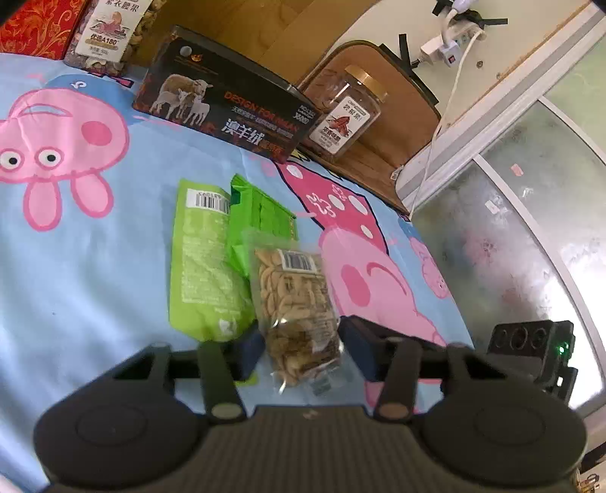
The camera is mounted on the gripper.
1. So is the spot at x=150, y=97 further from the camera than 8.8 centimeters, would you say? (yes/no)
yes
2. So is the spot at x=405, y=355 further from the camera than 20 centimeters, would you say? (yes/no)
no
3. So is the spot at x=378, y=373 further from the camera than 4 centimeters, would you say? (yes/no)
yes
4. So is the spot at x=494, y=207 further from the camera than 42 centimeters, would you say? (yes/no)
yes
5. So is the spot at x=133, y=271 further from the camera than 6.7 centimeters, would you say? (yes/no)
yes
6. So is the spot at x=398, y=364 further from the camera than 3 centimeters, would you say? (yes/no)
yes
